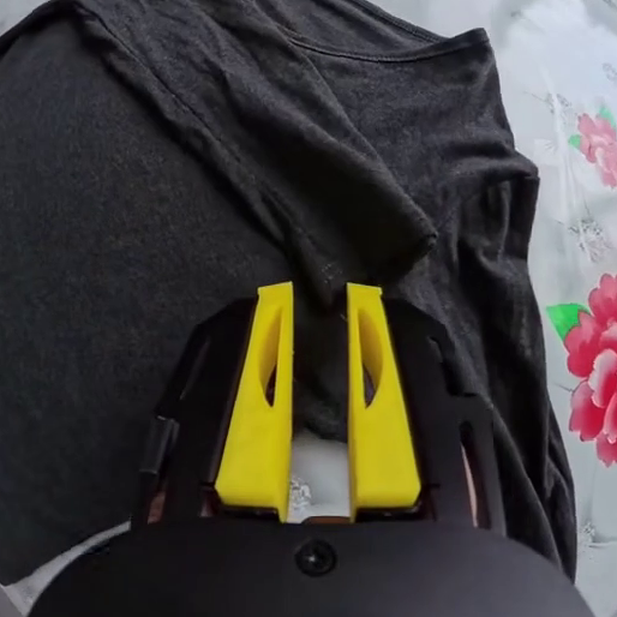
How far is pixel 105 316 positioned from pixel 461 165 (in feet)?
0.725

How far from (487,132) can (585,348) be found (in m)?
0.150

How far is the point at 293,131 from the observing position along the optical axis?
0.163 metres

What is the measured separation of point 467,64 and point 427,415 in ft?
0.749

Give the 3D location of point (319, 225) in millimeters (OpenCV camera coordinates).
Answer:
(6, -43, 170)

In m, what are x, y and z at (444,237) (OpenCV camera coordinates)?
(0.074, -0.038, 0.170)

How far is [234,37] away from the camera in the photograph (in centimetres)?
18.1

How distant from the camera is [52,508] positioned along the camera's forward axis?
0.156 metres

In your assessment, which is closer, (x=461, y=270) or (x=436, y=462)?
(x=436, y=462)

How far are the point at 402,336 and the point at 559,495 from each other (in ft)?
0.583

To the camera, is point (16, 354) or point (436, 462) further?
point (16, 354)

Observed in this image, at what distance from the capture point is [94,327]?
0.170 metres

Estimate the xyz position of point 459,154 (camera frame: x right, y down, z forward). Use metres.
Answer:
(0.088, -0.089, 0.171)

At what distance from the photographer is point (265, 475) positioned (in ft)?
0.207

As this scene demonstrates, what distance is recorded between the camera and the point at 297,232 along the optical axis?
16.9cm

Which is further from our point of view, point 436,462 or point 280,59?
point 280,59

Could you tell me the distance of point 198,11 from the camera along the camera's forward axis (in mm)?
181

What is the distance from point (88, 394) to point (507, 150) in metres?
0.285

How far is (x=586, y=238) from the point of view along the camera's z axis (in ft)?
0.591

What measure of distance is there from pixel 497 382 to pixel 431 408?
0.117 meters

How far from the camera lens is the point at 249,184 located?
17.3 cm
